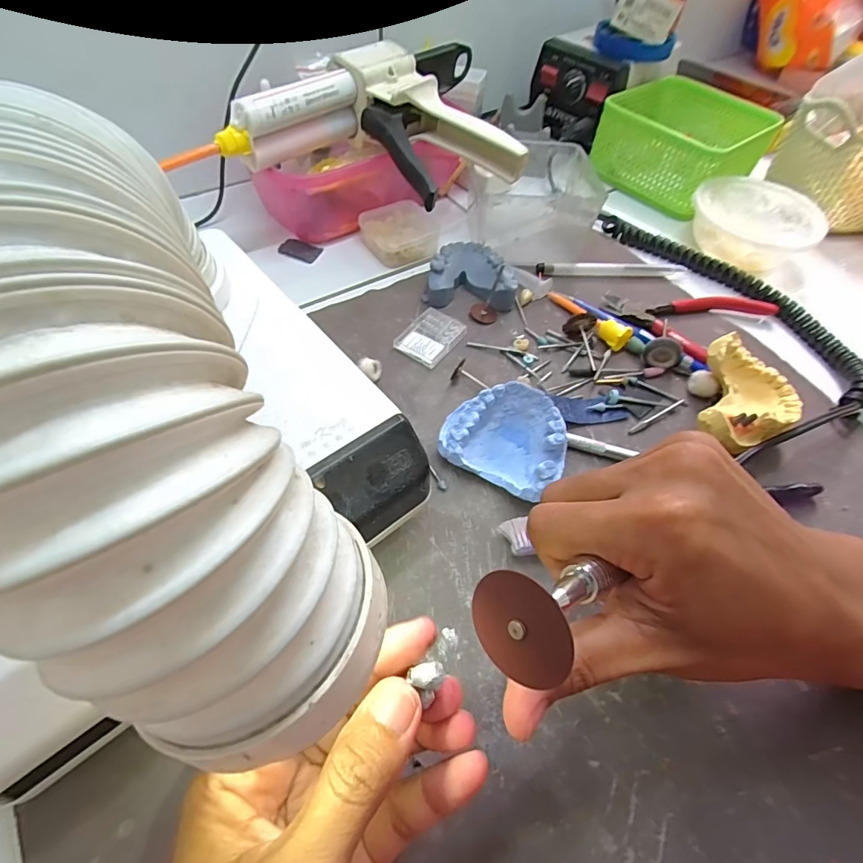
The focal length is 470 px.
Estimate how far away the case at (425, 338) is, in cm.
33.2
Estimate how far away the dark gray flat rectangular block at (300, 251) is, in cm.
38.7
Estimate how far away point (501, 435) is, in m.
0.25
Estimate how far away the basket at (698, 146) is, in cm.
47.0
